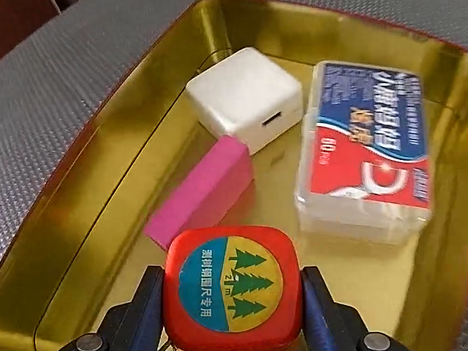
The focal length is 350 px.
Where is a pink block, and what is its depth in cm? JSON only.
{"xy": [202, 194], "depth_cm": 15.2}
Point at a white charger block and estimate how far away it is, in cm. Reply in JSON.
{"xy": [243, 98], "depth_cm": 17.6}
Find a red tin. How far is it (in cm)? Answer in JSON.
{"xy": [51, 254], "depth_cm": 15.6}
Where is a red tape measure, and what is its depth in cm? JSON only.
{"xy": [232, 292], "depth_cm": 10.2}
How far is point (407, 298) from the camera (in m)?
0.141
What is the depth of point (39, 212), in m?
0.145
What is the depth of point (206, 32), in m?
0.212
